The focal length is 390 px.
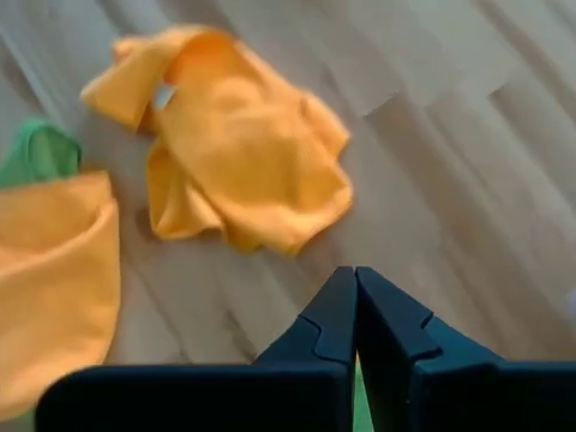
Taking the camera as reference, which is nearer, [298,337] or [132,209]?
[298,337]

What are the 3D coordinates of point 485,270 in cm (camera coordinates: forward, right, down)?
(29.1, 15.4, 4.3)

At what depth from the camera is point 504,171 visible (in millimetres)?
297

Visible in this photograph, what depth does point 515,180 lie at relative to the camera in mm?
295

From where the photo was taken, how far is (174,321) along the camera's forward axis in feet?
1.056

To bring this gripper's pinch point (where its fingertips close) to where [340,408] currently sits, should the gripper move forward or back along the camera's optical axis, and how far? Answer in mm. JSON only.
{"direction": "back", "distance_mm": 70}

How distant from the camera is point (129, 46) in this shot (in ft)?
1.048

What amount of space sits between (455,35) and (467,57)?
0.021 meters

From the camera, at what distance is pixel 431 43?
0.316m

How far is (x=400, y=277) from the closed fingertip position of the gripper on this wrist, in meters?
0.206

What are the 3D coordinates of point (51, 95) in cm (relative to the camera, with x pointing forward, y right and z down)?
(36.0, -20.7, -10.6)

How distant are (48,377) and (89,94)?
0.696 feet

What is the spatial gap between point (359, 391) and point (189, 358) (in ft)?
0.467

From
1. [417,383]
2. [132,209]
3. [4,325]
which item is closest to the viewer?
[417,383]

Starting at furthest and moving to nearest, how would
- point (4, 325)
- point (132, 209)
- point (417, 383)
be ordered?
point (132, 209)
point (4, 325)
point (417, 383)

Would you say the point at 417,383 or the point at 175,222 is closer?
the point at 417,383

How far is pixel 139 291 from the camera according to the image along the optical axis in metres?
0.329

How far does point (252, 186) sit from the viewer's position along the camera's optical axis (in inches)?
11.79

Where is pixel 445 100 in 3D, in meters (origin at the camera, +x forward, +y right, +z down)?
(0.310, 0.130, -0.095)

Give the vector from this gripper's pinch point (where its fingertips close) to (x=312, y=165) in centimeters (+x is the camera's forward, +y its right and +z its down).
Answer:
(18.7, -0.1, -5.7)

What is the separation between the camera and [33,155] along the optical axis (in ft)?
0.976

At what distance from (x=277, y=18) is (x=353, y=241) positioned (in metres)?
0.203

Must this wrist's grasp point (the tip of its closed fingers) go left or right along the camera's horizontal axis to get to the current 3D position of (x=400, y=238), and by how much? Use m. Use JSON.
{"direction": "right", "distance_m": 0.069}

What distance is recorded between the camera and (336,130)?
1.002 feet

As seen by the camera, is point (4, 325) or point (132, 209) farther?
point (132, 209)

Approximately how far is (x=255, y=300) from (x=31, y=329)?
15.8cm

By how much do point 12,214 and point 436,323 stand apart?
31.9 cm
